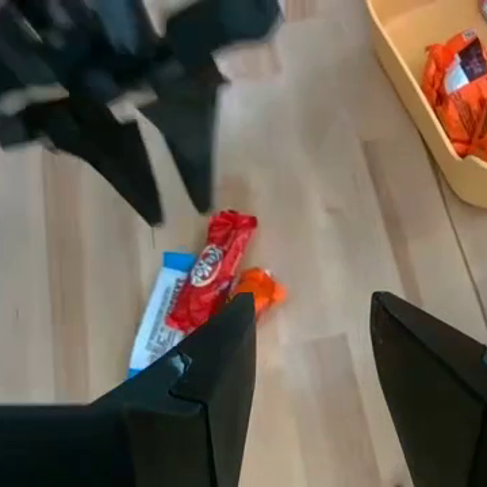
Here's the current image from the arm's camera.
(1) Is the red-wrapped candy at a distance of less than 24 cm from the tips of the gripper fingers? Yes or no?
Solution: yes
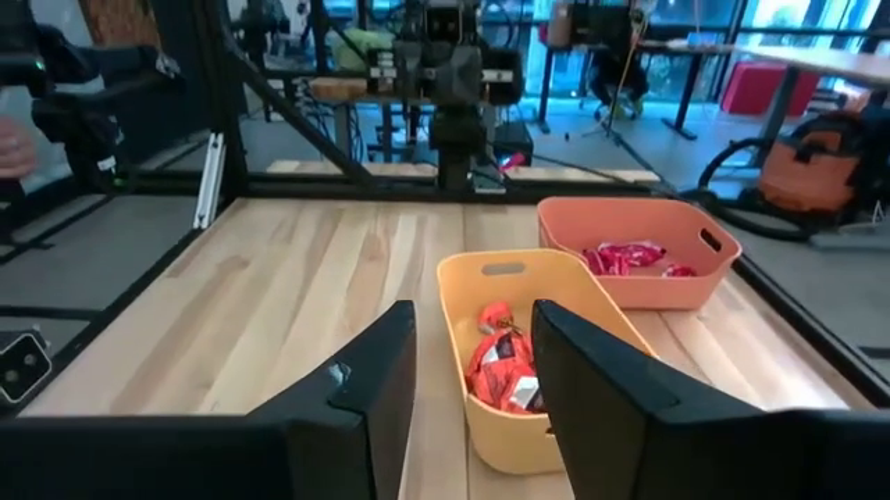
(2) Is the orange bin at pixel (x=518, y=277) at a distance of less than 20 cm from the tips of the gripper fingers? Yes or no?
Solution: no
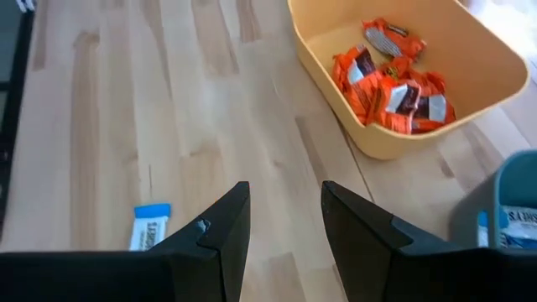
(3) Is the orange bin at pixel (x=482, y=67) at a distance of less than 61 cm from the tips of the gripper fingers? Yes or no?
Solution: yes
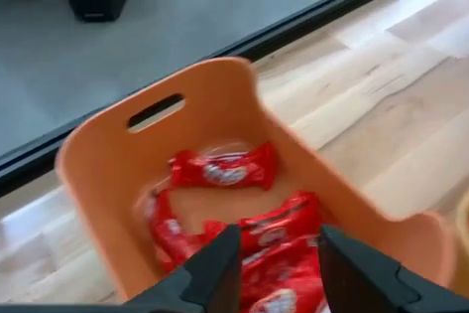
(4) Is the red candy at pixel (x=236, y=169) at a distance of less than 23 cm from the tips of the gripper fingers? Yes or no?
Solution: yes
